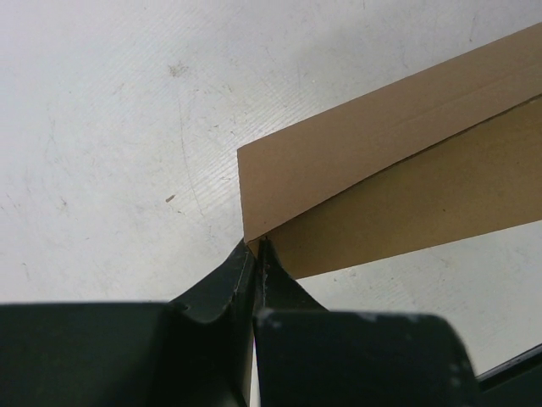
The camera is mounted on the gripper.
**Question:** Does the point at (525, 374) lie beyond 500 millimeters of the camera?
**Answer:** no

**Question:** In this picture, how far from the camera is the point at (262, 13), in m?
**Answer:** 0.308 meters

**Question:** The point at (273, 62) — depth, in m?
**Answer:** 0.315 meters

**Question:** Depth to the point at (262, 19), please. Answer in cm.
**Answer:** 30.9 centimeters

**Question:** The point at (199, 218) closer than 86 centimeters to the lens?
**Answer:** yes

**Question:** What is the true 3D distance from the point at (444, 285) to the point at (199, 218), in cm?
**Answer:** 26.2 centimeters

